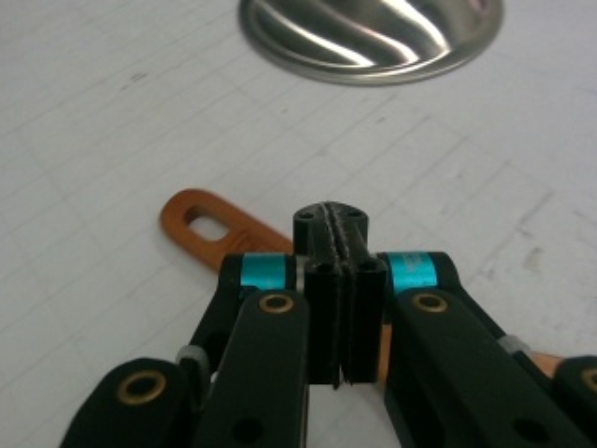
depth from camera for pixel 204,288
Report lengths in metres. About 0.14 metres
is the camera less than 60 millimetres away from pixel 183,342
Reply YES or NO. NO
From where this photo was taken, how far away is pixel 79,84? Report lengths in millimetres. About 209 millimetres
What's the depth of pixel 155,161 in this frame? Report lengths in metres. About 0.18 metres
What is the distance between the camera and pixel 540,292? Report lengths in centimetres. About 14 centimetres
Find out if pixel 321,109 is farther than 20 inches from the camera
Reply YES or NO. NO
